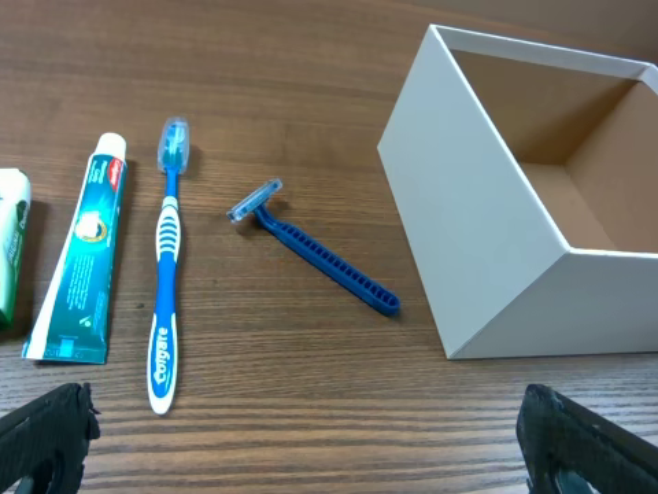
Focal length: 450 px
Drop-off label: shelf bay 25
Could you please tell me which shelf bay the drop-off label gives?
The label gives shelf bay 25.
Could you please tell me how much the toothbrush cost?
I'm sorry, but the photo can't tell me what the toothbrush cost.
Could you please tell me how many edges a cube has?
A cube has 12 edges.
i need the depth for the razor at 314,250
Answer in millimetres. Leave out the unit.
269
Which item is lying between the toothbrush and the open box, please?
The blue razor.
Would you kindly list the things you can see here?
I can see a blue and white toothbrush, a blue razor, a teal toothpaste tube, part of a green and white item, an open box, a wooden surface and two dark gripper fingers.
